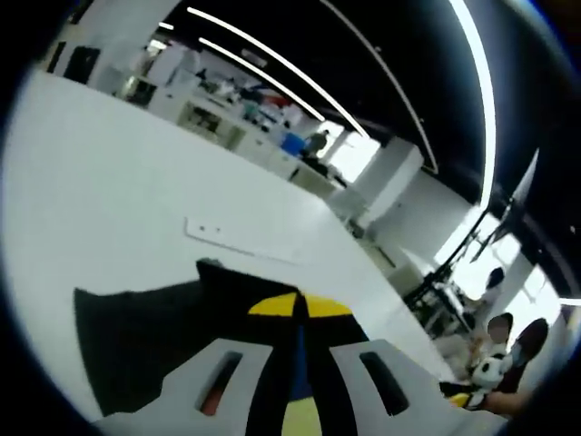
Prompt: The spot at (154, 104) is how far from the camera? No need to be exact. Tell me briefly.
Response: The distance from the camera to the spot at (154, 104) is 128 centimeters.

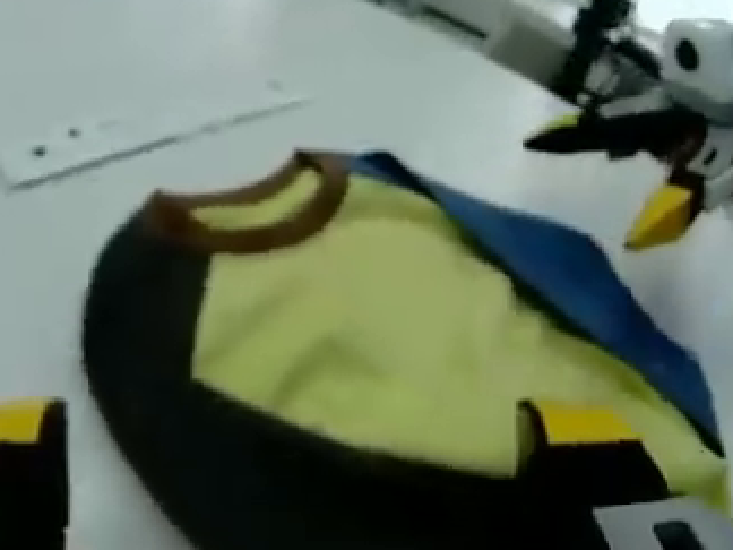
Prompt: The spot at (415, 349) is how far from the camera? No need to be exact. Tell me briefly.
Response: The distance from the camera to the spot at (415, 349) is 24 centimeters.

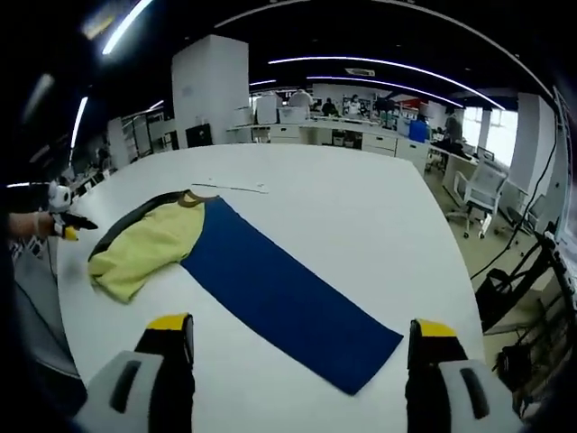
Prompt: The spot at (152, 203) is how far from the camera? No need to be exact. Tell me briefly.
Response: The distance from the camera to the spot at (152, 203) is 41 centimeters.

